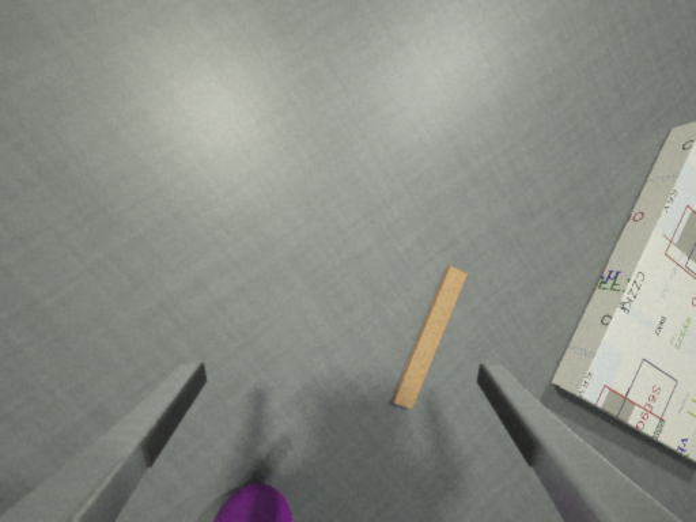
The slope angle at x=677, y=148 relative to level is 90 deg.
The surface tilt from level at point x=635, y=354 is 0 deg.
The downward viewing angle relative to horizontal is 76 deg.
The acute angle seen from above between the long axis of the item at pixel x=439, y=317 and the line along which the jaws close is 66 deg.
